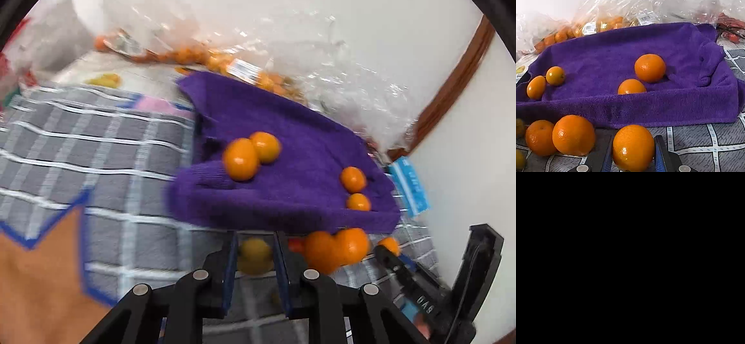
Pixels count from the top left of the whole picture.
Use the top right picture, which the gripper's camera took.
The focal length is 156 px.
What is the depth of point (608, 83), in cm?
21.8
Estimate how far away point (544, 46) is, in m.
0.412
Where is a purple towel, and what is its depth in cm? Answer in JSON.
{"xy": [668, 107], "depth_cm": 14.3}
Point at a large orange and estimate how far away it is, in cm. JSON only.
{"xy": [633, 147], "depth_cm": 9.7}
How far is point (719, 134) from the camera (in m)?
0.132
